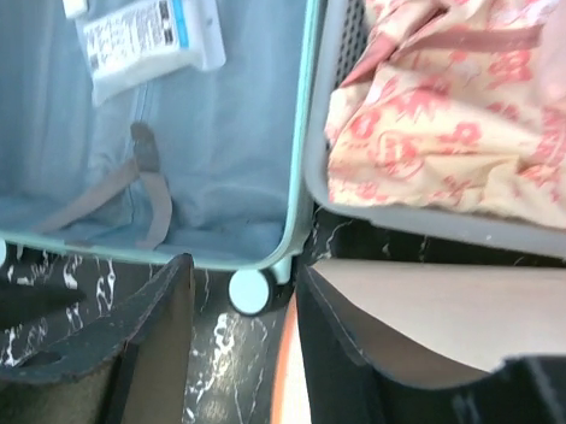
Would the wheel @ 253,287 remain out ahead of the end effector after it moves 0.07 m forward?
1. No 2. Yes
2. Yes
